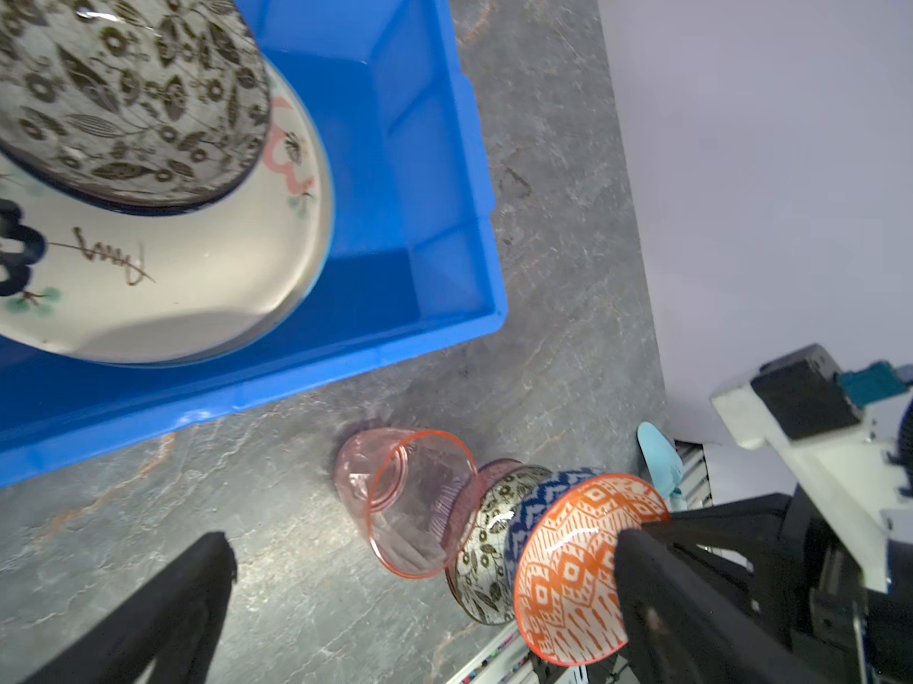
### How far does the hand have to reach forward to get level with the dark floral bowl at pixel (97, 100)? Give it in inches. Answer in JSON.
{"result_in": 6.2}

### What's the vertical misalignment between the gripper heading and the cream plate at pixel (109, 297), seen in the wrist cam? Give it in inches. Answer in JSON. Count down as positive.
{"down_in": -0.5}

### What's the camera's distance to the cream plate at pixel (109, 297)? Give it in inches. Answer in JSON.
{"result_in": 8.1}

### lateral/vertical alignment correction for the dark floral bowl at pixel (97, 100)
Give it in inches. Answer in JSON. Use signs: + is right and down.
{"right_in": -6.0, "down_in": -3.9}

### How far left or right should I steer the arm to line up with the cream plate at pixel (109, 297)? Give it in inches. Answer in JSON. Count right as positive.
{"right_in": -6.4}

